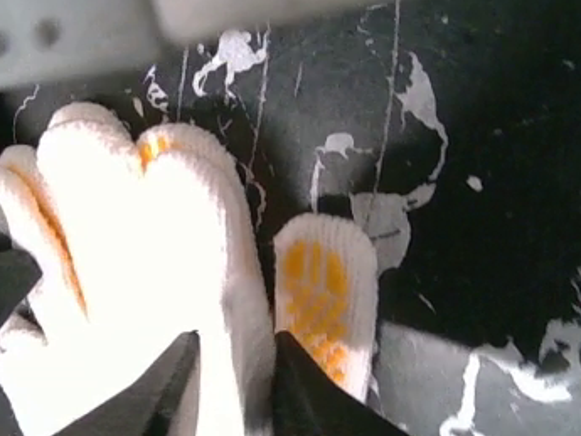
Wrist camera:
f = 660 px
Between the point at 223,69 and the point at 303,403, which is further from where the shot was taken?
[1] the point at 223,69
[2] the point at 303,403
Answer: [1]
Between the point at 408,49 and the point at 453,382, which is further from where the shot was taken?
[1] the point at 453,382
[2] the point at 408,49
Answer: [1]
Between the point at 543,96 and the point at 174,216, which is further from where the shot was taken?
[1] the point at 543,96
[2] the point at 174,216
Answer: [2]
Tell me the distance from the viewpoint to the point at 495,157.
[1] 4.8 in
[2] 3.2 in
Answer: [1]
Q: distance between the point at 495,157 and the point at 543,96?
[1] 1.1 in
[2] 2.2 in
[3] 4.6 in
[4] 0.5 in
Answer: [4]
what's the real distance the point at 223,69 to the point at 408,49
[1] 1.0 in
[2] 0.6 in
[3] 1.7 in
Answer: [3]
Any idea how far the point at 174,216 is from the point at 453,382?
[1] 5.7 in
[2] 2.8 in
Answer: [2]
